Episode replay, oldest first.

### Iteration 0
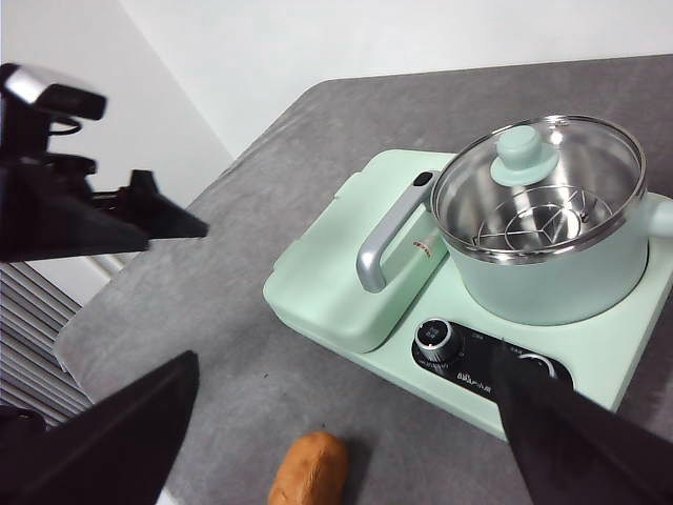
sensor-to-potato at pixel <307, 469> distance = 40.0 cm
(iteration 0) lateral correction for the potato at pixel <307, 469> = Left

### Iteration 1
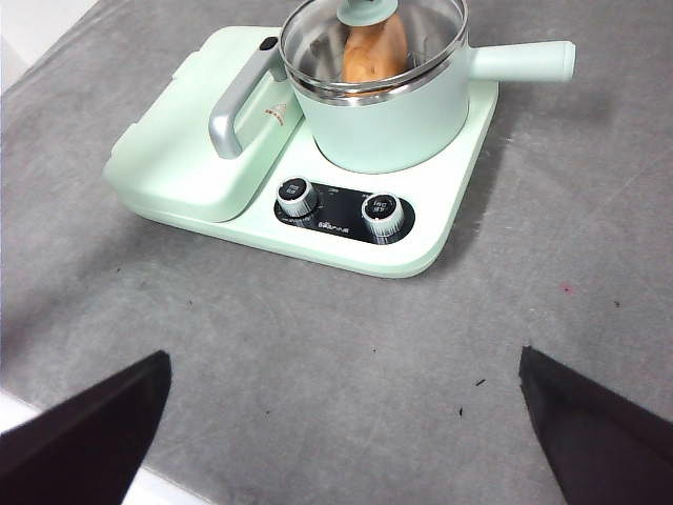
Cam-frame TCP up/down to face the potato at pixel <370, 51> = Up
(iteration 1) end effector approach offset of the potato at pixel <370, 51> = 32.2 cm
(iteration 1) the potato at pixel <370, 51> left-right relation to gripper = Right
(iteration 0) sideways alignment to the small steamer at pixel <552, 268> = Right 14.4 cm
